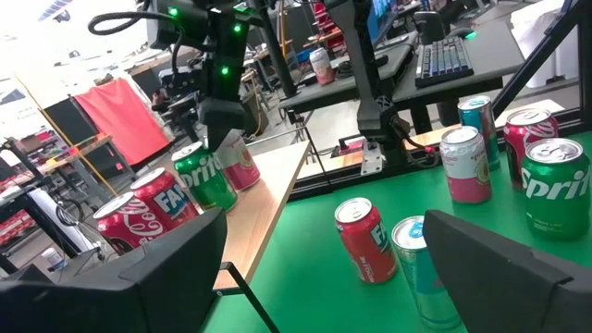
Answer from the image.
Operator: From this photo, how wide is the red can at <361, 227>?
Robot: 6.0 cm
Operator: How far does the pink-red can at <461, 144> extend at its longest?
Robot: 13.1 cm
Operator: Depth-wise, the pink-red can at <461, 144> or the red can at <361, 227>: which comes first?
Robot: the red can
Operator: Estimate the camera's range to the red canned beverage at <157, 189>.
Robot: 42.6 cm
